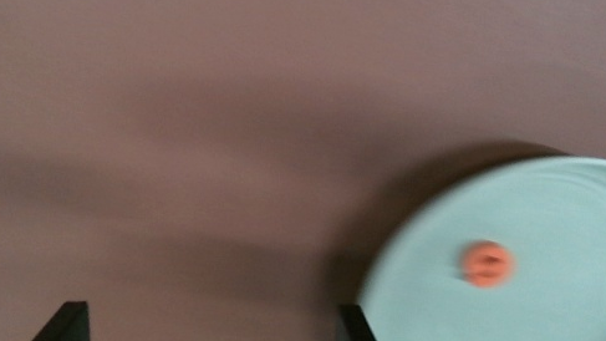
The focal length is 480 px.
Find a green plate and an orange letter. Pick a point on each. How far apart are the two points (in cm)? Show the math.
Green plate: at (569, 218), depth ≈ 26.3 cm
Orange letter: at (487, 264), depth ≈ 26.6 cm
Gap across the image ≈ 5.1 cm
Depth gap = 26.6 − 26.3 = 0.3 cm
Total distance = √(gap across the image² + depth gap²) = √(5.1² + 0.3²) = 5.1 cm
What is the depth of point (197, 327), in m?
0.279
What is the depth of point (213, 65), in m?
0.231
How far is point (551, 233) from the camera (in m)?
0.265
